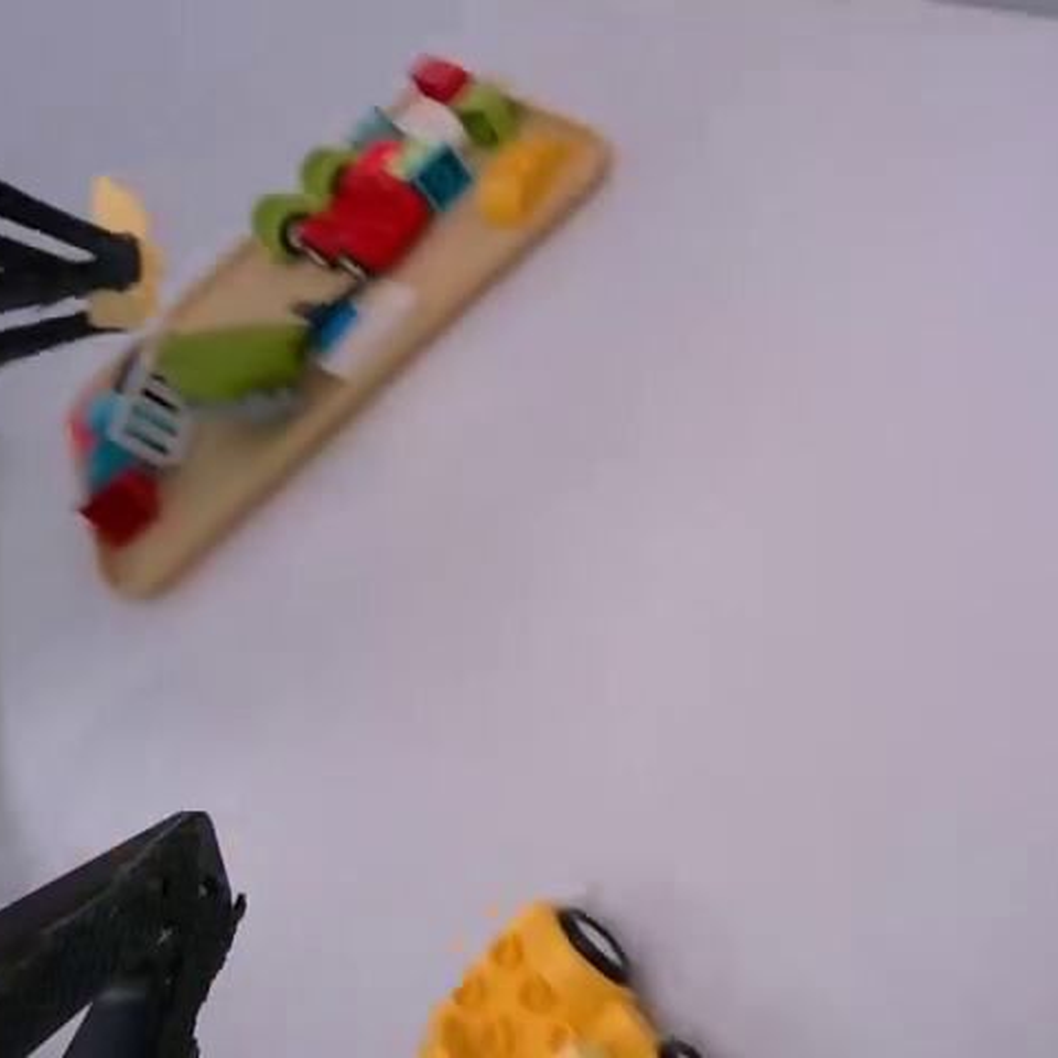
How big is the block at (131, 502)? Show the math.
Real size ≈ 4.0 cm
Edges: (98, 528), (155, 484)
Size in the image = √((155 - 98)² + (528 - 484)²) = 72 px
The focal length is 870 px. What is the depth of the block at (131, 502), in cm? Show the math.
Depth = focal length · real size / size in the image = 870 · 4.0 / 72 = 48.3 cm
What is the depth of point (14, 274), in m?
0.30
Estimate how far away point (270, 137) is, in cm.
71.0
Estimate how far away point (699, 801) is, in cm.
27.5
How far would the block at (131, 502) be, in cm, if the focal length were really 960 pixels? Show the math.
Depth = focal length · real size / size in the image = 960 · 4.0 / 72 = 53.3 cm
